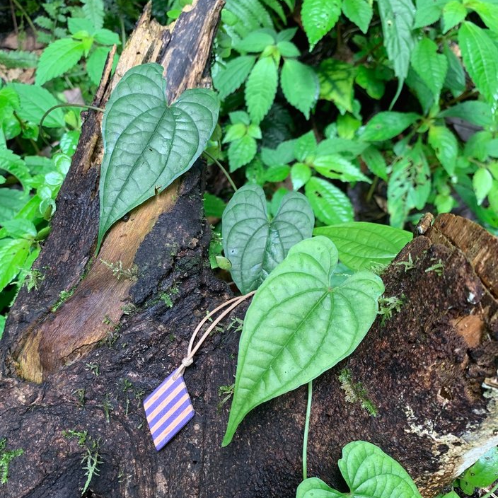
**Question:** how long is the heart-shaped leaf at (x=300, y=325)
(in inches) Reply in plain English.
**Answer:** Taking its longest dimension, the heart-shaped leaf at (x=300, y=325) measures about 4.8 inches.

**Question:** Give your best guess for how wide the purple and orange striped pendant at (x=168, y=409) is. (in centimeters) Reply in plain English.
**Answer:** The width of the purple and orange striped pendant at (x=168, y=409) is 3.0 centimeters.

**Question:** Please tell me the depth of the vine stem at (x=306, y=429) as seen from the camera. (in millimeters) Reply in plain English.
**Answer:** From where the picture was taken, the vine stem at (x=306, y=429) is about 421 millimeters away.

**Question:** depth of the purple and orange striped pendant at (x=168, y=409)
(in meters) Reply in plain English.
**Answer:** Seen from the camera, the purple and orange striped pendant at (x=168, y=409) lies at a depth of 0.446 meters.

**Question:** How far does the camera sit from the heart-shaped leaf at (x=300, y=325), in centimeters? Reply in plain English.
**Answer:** The depth of the heart-shaped leaf at (x=300, y=325) is 40.9 centimeters.

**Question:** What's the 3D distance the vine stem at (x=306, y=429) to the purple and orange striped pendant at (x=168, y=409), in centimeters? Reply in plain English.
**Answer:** The purple and orange striped pendant at (x=168, y=409) lies at a distance from the vine stem at (x=306, y=429) of about 8.5 centimeters.

